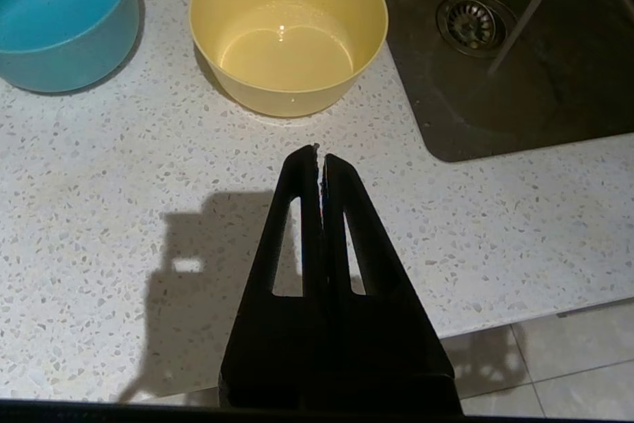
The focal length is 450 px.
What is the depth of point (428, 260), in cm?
27.0
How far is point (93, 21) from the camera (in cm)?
32.4
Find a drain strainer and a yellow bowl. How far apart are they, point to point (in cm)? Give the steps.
Drain strainer: pixel (472, 18), depth ≈ 35.8 cm
Yellow bowl: pixel (287, 9), depth ≈ 33.4 cm
Offset in the image plane ≈ 15.1 cm
Depth offset = 35.8 − 33.4 = 2.4 cm
Straight-line distance = √(offset in the image plane² + depth offset²) = √(15.1² + 2.4²) = 15.3 cm
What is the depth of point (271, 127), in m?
0.302
